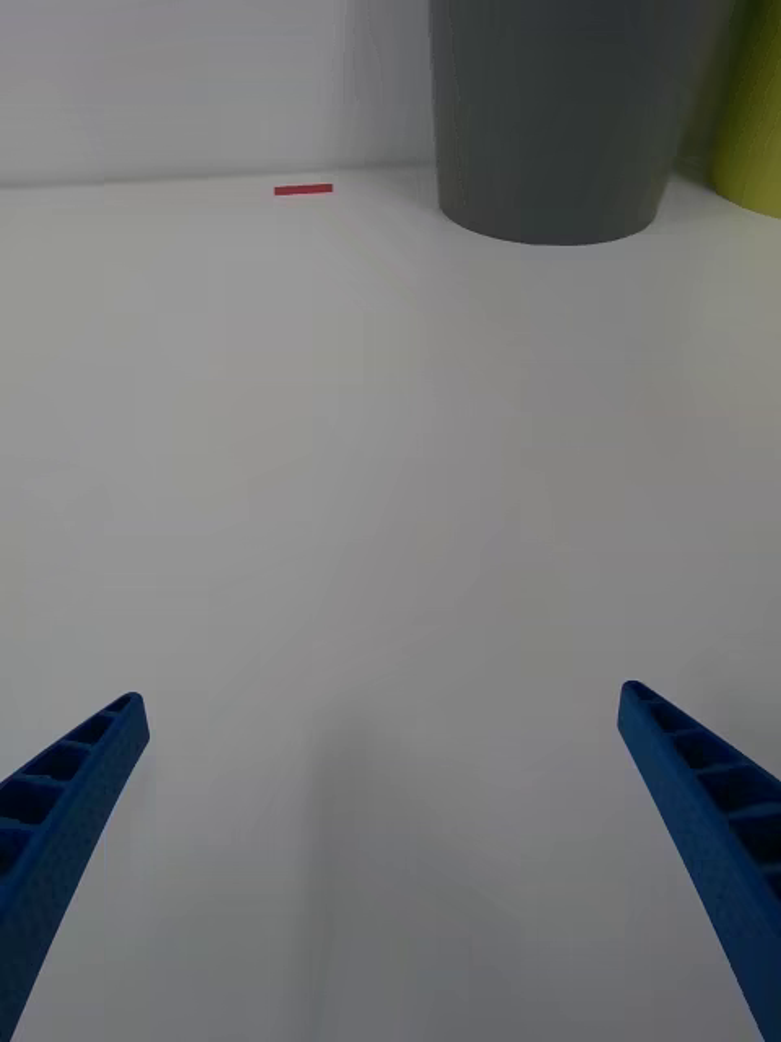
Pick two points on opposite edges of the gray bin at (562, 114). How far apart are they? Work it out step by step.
Physical span ≈ 15.7 cm
Edges: (435, 122), (689, 122)
Apparent span = 689 − 435 = 254 px
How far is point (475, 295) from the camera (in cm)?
36.6
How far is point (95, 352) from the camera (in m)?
0.33
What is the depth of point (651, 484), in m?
0.25
